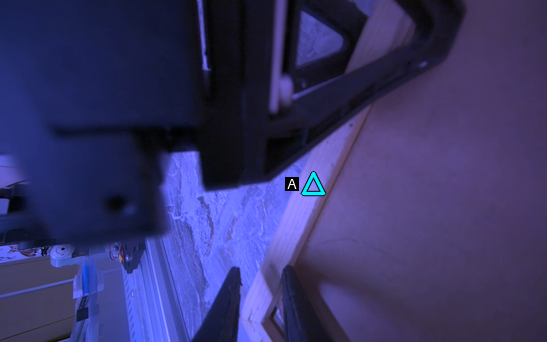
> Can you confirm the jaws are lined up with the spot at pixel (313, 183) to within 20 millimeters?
no
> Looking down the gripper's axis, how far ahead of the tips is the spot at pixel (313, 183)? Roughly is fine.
20 millimeters
